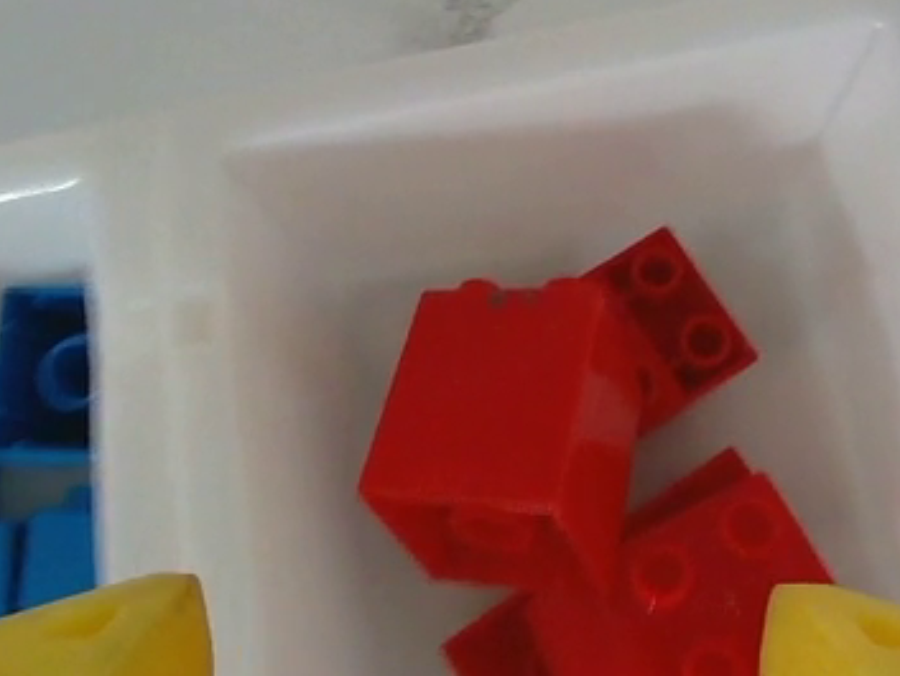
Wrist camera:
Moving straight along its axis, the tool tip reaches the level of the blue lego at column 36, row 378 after 9 cm.
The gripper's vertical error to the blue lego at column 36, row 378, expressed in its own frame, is 3 cm down.
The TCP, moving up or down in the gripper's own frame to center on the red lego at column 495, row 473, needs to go 2 cm down.
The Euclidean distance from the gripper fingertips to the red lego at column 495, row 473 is 5 cm.
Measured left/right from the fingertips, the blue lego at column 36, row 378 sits 8 cm left.
